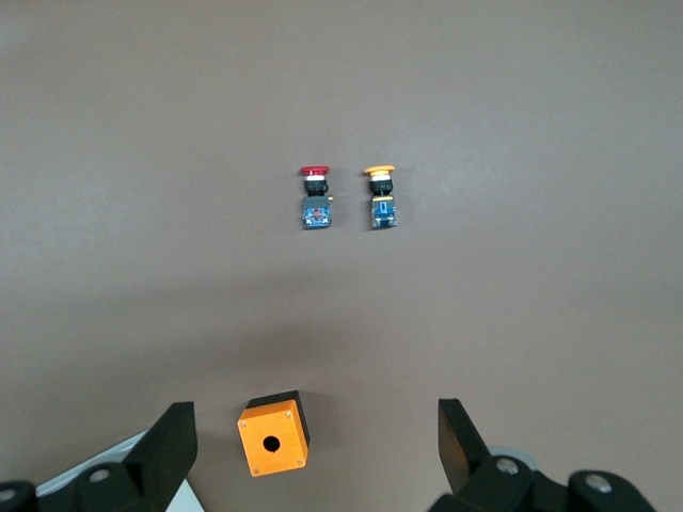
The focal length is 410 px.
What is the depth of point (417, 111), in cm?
53.5
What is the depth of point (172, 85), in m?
0.540
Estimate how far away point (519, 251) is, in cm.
55.0
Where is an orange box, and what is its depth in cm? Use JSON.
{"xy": [271, 426], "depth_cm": 51.6}
